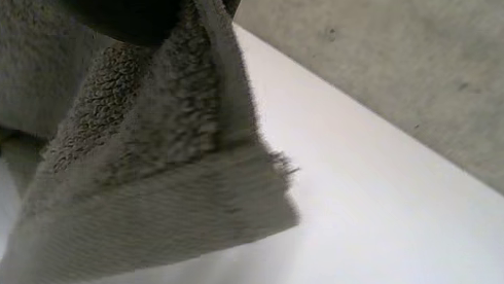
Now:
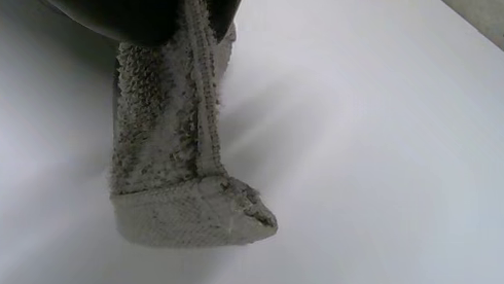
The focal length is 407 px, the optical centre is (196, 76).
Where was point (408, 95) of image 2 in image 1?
[342, 204]
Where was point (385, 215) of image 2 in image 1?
out of view
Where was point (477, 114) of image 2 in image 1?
[410, 212]
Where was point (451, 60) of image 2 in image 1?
[375, 159]
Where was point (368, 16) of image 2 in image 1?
[292, 128]
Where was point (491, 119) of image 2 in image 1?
[423, 215]
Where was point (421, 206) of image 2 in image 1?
out of view
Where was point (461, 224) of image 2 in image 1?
out of view
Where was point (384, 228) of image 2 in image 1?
out of view
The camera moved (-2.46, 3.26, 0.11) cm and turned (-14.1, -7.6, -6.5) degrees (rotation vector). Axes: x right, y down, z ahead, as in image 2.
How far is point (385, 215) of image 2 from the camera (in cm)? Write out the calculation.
In image 1: out of view, so can't triangulate
Depth by eye ≈ 35.2 cm
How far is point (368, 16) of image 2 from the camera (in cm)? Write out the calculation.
In image 1: (292, 128)
Lens distortion: small
Without the rotation = (292, 128) rotated by (14.1, 7.6, 6.5) degrees = (350, 42)
Disparity in y = 42 − 16 = 26 px
Pixels from centre = 42 − 76 = -34 px
Depth = (focal length × move down − pixels from centre × move ahead) ÷ disparity = (407 × 3.26 − (-34) × 0.11) ÷ 26 = (1326.82 − (-3.74)) ÷ 26 = 1330.56 ÷ 26 = 51.2 cm
